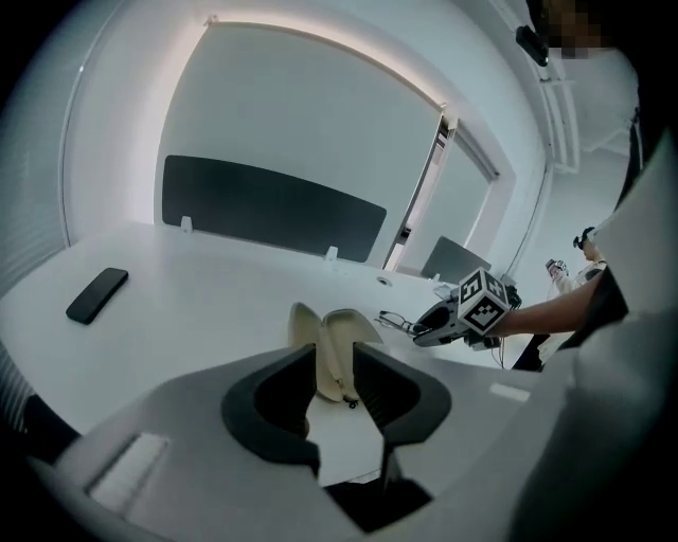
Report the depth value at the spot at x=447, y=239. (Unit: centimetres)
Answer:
71.8 centimetres
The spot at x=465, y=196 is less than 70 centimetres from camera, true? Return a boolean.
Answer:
False
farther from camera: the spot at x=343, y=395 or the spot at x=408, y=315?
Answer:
The spot at x=408, y=315
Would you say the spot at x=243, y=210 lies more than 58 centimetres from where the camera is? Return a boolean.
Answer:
False
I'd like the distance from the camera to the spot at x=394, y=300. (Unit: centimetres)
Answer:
50.4 centimetres
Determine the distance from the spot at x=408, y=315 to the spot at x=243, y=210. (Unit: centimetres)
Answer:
60.6 centimetres
